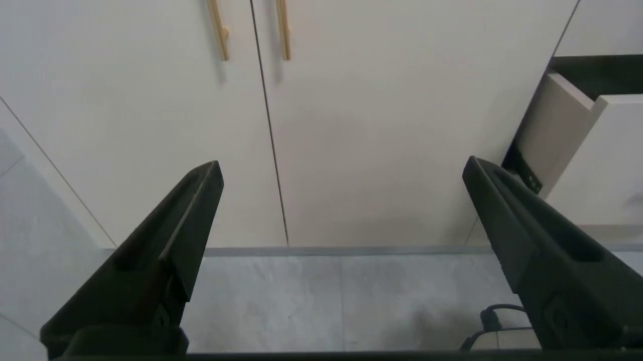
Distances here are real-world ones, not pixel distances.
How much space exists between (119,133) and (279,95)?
0.860 ft

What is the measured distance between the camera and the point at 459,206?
630mm

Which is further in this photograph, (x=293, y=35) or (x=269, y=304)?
(x=269, y=304)

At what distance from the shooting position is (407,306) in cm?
70.7

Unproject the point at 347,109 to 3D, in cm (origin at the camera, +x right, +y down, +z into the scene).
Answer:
(4.2, -10.8, 47.8)

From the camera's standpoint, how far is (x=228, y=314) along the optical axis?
0.699 metres

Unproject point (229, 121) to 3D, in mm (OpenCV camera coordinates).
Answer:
(-134, -93, 491)

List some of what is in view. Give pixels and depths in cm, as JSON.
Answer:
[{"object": "grey floor", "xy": [332, 291], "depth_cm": 73.3}, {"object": "cabinet doors", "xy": [382, 119], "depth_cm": 49.1}]

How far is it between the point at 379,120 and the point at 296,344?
1.550 feet

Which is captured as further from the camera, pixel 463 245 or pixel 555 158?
pixel 463 245

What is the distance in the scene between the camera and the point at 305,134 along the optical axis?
50.9cm

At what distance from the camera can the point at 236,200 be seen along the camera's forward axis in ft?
1.994

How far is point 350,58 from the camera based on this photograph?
425 mm

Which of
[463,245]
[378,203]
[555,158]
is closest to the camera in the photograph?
[555,158]

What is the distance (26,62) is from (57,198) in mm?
265

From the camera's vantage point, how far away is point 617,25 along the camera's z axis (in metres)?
0.400

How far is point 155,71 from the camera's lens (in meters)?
0.435

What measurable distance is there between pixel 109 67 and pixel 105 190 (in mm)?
250
